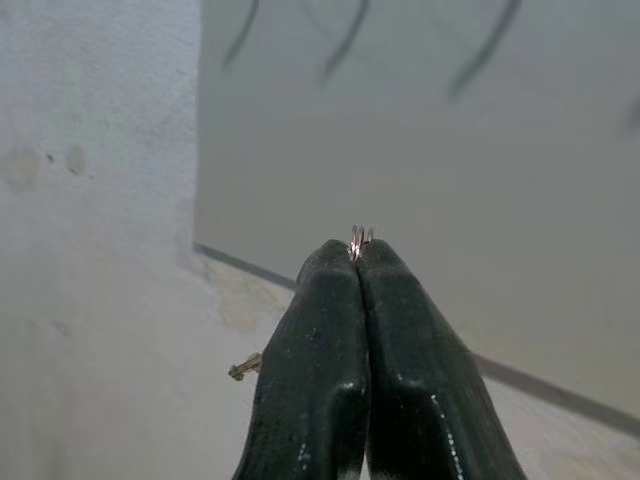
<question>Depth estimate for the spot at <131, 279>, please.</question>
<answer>~0.274 m.</answer>
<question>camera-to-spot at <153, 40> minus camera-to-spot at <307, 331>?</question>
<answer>~0.150 m.</answer>
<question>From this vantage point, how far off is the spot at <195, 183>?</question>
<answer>~0.220 m.</answer>
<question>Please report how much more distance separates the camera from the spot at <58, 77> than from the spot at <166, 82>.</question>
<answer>~0.052 m.</answer>
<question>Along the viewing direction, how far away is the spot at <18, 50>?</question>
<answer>~0.283 m.</answer>
